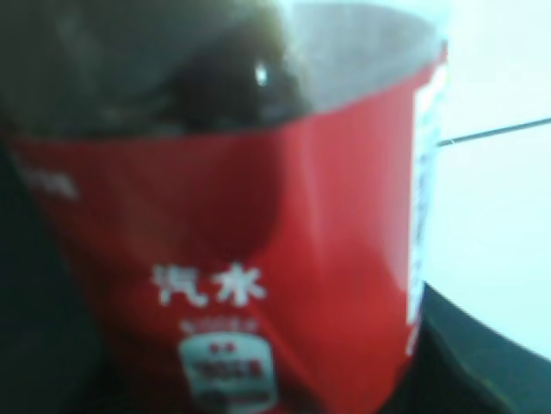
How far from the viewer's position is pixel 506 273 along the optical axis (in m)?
0.343

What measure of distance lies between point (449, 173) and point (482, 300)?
0.370 feet

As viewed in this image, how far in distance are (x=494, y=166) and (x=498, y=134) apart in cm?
2.5

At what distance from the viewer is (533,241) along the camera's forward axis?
12.82 inches

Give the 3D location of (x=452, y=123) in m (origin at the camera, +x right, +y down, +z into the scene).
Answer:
(0.137, -0.053, 0.332)

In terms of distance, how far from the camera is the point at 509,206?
325mm

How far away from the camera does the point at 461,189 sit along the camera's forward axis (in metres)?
0.338

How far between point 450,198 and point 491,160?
1.65 inches

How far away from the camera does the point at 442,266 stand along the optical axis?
36.2 centimetres

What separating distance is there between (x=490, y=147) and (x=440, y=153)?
0.116 ft

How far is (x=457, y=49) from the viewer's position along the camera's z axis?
0.315 m

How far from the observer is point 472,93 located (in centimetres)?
32.0

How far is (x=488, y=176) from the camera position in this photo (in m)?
0.327

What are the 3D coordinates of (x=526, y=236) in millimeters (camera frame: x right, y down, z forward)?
(190, 35, 326)

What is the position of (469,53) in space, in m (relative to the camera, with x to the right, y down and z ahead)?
(0.141, -0.101, 0.313)

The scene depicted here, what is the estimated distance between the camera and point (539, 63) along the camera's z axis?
0.299 meters
